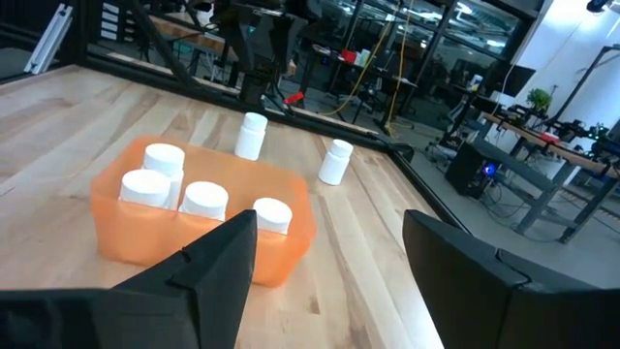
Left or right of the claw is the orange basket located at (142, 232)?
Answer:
Left, judging by the image.
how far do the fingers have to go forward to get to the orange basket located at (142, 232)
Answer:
11.6 cm more.
